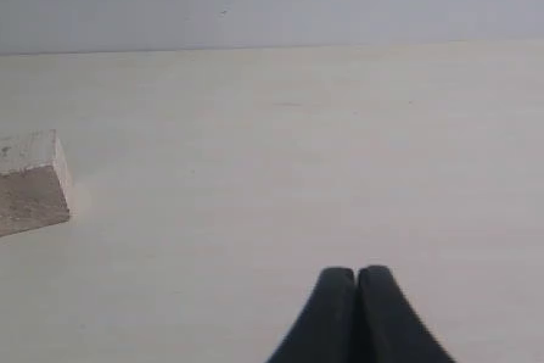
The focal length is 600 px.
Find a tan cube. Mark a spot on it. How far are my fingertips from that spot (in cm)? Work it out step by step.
Where the fingertips would meet: at (356, 314), depth ~ 12.0 cm
Tan cube: at (24, 182), depth ~ 41.2 cm
Ahead = object depth - fingertip depth = 41.2 - 12.0 = 29.2 cm
Right of the fingertips ~ -22.2 cm
Down from the fingertips ~ -0.9 cm
Distance = sqrt(ahead**2 + right**2 + down**2) = sqrt(29.2**2 + (-22.2)**2 + (-0.9)**2) = 36.7 cm
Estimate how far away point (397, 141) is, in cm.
52.1
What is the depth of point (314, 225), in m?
0.429
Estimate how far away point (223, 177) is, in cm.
48.1
